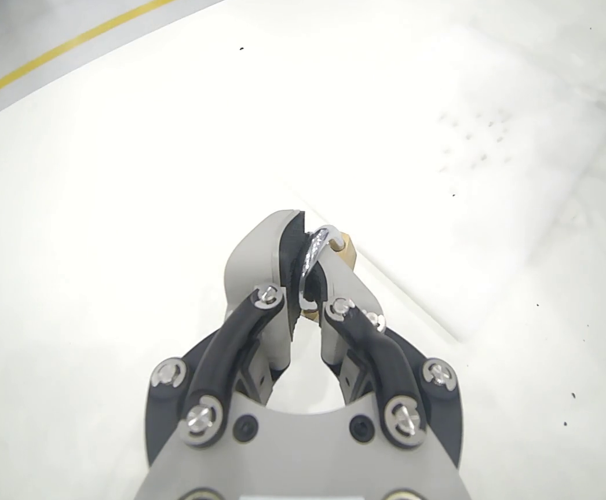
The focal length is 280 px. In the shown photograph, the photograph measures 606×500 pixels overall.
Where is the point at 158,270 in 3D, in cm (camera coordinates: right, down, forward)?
(-10.5, 1.5, 20.1)

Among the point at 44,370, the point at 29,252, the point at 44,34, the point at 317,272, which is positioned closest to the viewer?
the point at 317,272

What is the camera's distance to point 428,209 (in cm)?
22.0

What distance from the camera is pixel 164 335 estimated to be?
0.187 m

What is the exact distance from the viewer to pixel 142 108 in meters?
0.249

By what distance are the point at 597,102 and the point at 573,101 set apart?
0.120ft

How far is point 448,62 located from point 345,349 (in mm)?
332

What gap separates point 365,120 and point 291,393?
0.231m

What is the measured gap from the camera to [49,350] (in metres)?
0.181

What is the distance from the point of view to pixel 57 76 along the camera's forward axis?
4.179 feet

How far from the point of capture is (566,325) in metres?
0.195

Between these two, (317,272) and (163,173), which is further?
(163,173)

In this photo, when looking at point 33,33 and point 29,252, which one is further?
point 33,33

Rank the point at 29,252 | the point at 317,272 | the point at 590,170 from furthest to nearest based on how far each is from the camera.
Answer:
the point at 590,170 > the point at 29,252 > the point at 317,272

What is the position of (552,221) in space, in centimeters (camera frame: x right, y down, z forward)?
(21.2, -2.3, 22.0)

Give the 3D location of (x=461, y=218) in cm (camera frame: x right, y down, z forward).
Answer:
(12.8, -2.5, 21.8)

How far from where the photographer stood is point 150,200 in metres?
0.218

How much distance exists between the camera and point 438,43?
0.286 meters

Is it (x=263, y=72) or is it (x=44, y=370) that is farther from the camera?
(x=263, y=72)

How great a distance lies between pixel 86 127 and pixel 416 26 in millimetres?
365

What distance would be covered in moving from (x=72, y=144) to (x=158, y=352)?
20.0cm

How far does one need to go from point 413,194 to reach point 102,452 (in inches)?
10.95

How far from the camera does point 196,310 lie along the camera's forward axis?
0.193 metres
